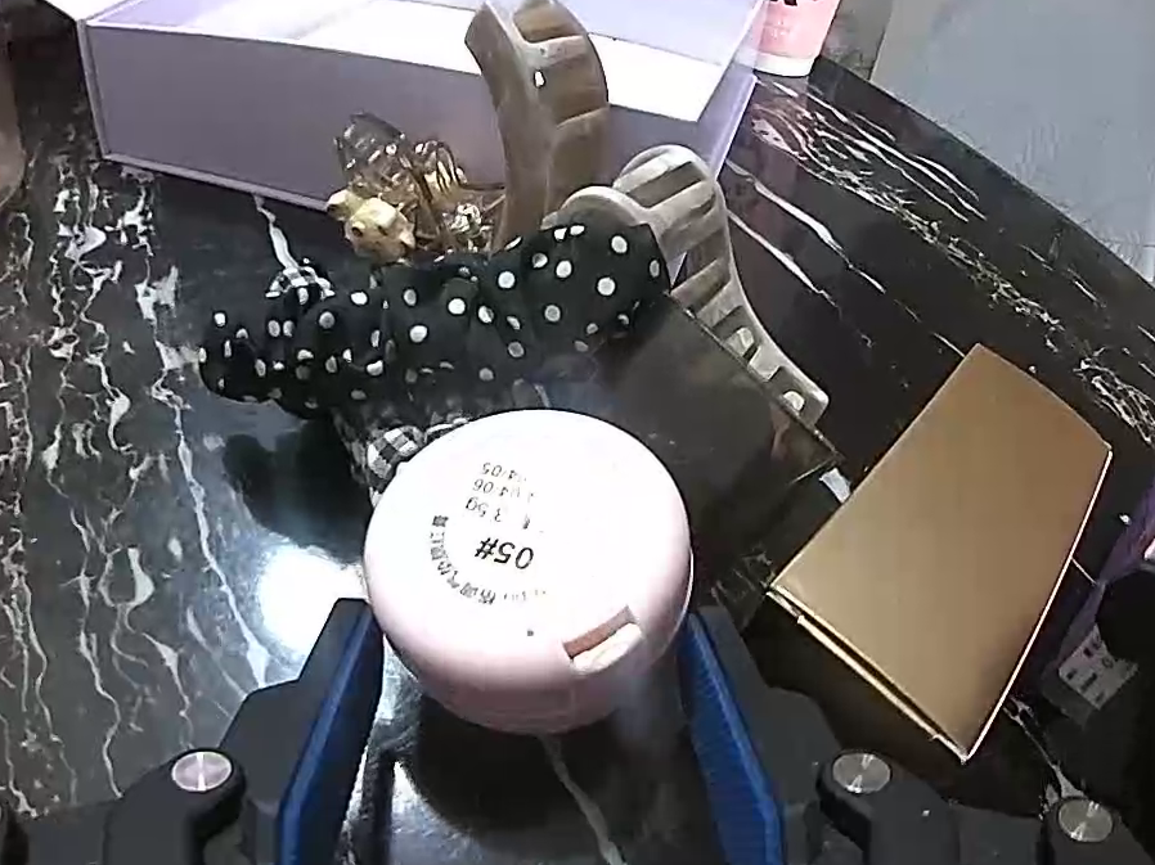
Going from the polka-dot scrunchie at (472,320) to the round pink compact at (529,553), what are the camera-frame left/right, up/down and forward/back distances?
right 1.0cm, then down 3.7cm, then back 3.0cm

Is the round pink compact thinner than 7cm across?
yes

